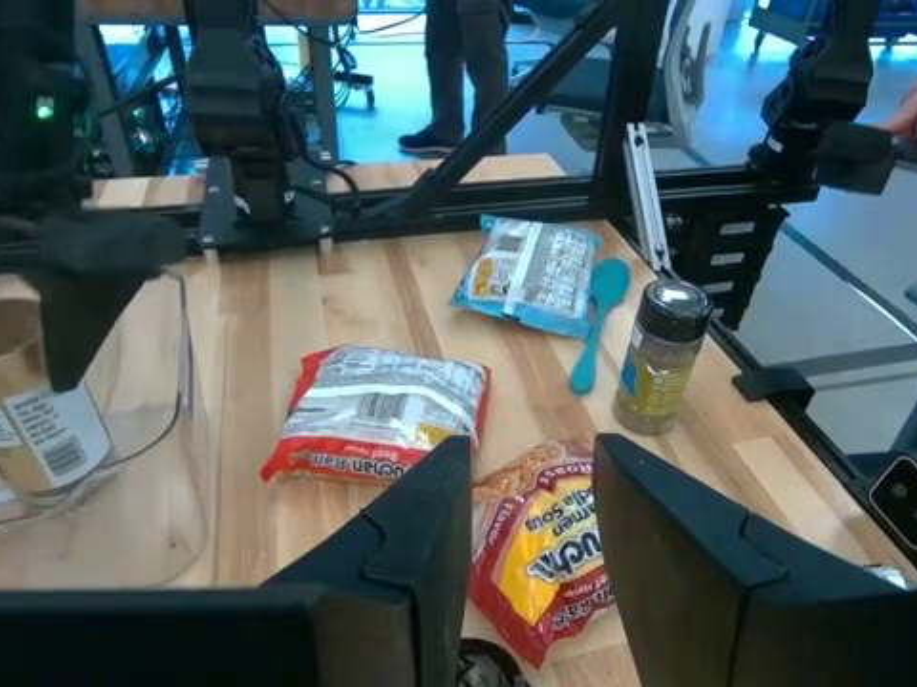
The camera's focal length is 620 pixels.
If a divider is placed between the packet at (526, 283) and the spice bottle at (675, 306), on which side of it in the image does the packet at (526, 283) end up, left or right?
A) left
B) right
A
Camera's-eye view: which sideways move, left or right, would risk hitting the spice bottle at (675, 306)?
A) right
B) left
A
